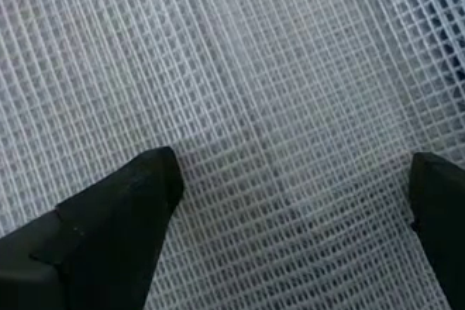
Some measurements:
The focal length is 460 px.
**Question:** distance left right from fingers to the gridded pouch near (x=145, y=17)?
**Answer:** From here, 0.035m to the left.

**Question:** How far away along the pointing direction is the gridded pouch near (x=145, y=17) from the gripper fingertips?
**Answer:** Close to 0.014m.

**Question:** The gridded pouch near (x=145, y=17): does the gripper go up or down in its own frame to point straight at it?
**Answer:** Go up.

